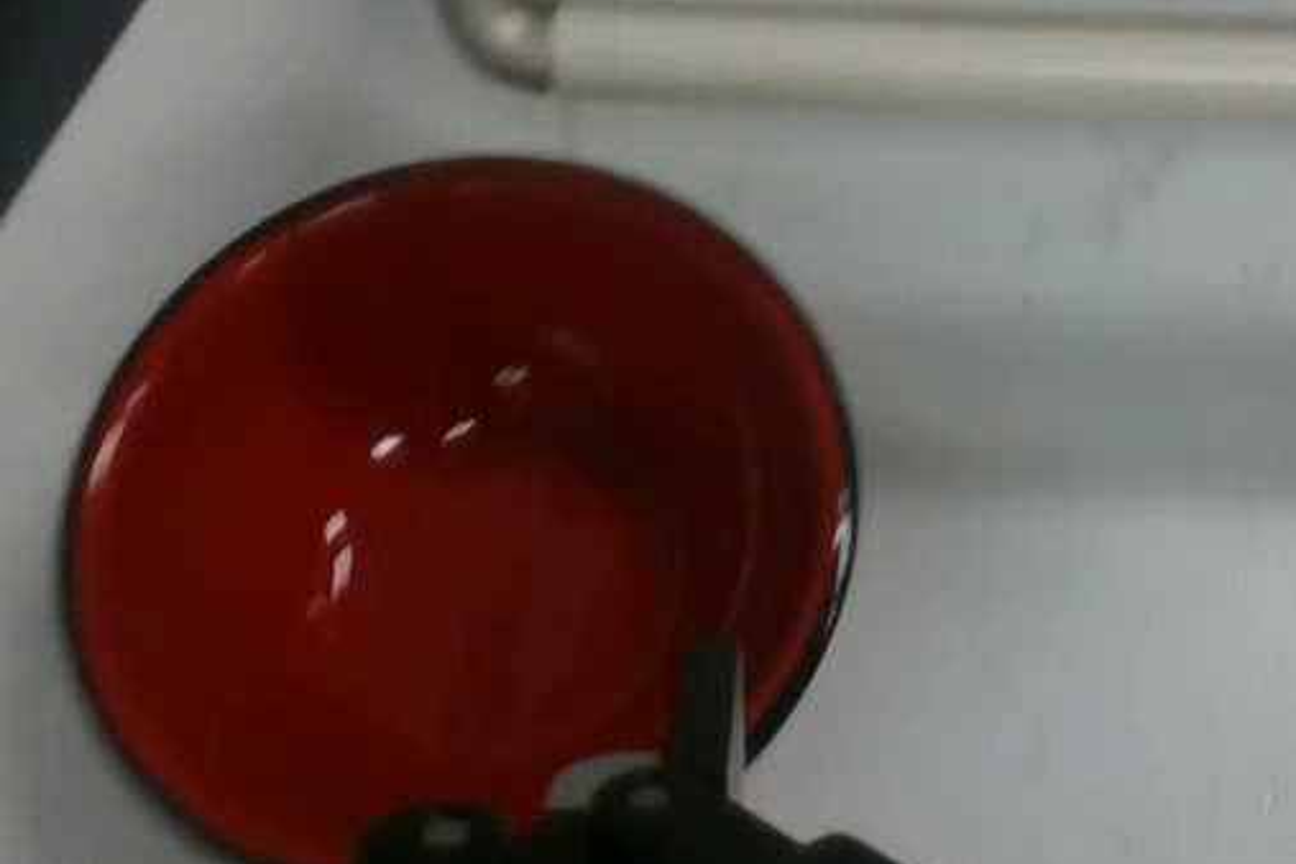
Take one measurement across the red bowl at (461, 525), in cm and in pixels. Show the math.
True size ≈ 15.0 cm
Edges: (68, 622), (832, 375)
Size in pixels = √((832 − 68)² + (622 − 375)²) = 803 px
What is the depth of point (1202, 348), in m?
0.386
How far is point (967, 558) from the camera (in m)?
0.364
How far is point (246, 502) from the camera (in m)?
0.338
